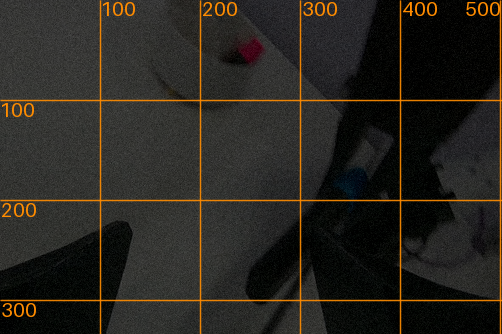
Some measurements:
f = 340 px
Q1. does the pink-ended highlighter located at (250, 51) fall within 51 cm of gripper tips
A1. yes

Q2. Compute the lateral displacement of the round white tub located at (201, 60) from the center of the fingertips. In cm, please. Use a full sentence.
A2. In the left-right direction, the round white tub located at (201, 60) is displaced from the claw by 3.4 cm left.

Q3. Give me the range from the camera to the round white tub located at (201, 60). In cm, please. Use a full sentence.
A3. In this image, the depth of the round white tub located at (201, 60) is roughly 42.3 cm.

